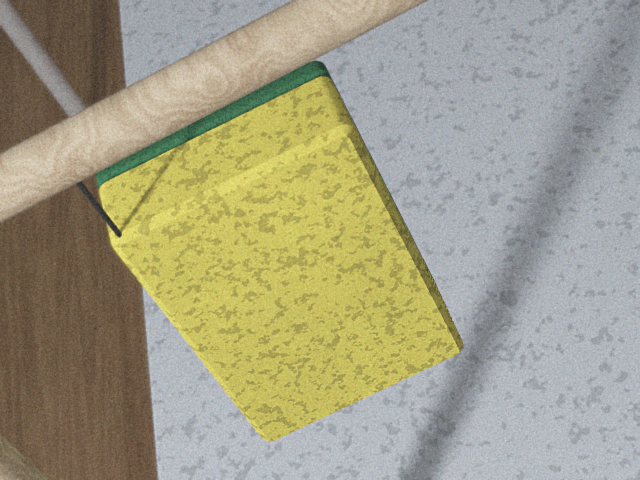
The camera sees the surface at (x=275, y=365) at a depth of 39 cm.
Comparing the surface at (x=86, y=259) and the sponge near (x=280, y=254), the smaller distance from the camera belongs to the sponge near (x=280, y=254).
Judging by eye, the surface at (x=119, y=251) is 34 cm from the camera.
Along the camera's viewing axis, the surface at (x=263, y=289) is 36 cm out.
Between the surface at (x=376, y=395) and the surface at (x=277, y=407), the lens is nearest to the surface at (x=277, y=407).
The Euclidean distance from the surface at (x=263, y=289) to the surface at (x=277, y=31) measures 8 cm.
